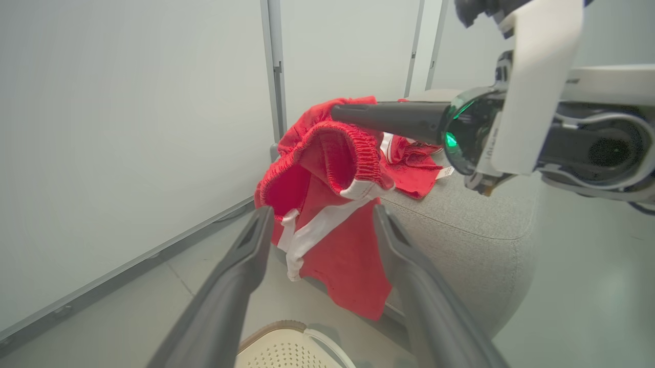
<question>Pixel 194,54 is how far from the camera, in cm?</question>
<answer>Maybe 60.0 cm.</answer>
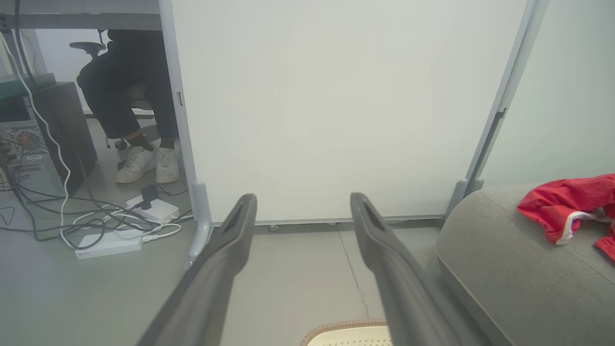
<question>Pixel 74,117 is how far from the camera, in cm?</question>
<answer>Maybe 114.9 cm.</answer>
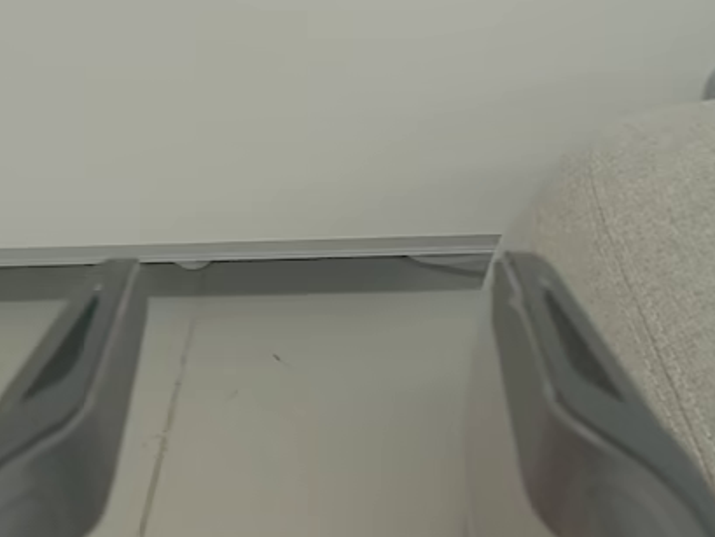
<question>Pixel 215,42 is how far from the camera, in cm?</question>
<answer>Maybe 64.9 cm.</answer>
